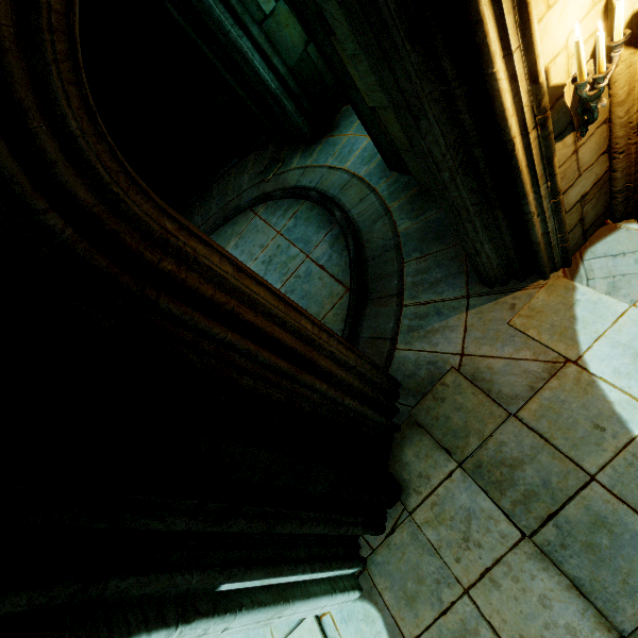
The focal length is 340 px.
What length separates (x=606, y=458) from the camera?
3.11 m

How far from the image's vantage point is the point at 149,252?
2.03m

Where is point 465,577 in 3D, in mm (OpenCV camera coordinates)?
(1406, 2494, 3317)

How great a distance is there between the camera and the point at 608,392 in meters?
3.31

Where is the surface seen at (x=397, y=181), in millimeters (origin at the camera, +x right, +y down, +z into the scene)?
(1488, -2648, 6565)

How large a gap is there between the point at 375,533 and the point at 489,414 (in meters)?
1.83

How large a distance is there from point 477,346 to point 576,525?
195cm

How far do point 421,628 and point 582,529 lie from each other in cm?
180

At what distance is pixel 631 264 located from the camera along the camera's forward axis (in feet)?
12.2

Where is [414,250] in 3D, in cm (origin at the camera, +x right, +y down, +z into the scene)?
(153, -112, 555)

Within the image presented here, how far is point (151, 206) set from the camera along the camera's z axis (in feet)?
6.86

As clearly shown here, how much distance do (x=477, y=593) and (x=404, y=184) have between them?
6.00m

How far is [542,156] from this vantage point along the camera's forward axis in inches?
115

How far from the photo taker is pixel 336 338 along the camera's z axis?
3529mm

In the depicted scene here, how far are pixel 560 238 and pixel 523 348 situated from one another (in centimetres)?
124

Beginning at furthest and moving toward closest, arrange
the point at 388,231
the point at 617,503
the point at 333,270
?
the point at 333,270
the point at 388,231
the point at 617,503

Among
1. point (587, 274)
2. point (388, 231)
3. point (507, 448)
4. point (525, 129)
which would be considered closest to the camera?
point (525, 129)

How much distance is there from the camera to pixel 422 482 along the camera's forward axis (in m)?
3.92

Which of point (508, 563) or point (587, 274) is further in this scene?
point (587, 274)

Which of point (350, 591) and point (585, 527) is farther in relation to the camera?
point (350, 591)

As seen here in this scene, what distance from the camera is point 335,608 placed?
11.9ft

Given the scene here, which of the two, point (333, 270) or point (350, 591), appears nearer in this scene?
point (350, 591)

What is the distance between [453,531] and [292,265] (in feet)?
18.2
